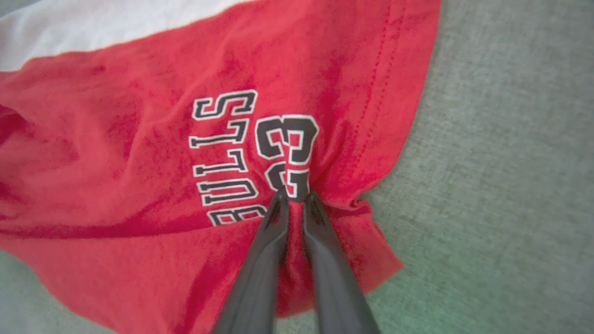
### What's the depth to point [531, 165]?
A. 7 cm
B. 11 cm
A

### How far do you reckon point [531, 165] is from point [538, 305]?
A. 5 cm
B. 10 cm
A

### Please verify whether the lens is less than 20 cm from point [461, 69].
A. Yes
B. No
A

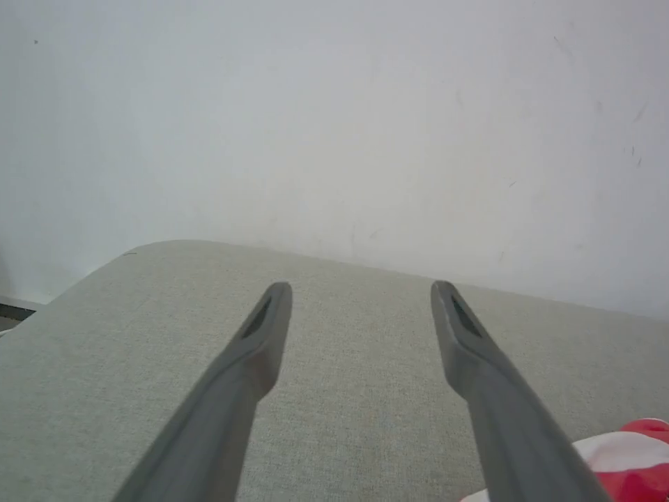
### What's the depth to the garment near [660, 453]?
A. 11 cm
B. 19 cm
B

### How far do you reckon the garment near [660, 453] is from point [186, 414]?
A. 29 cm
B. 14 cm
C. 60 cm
A

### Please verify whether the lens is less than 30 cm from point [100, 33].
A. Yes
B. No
B

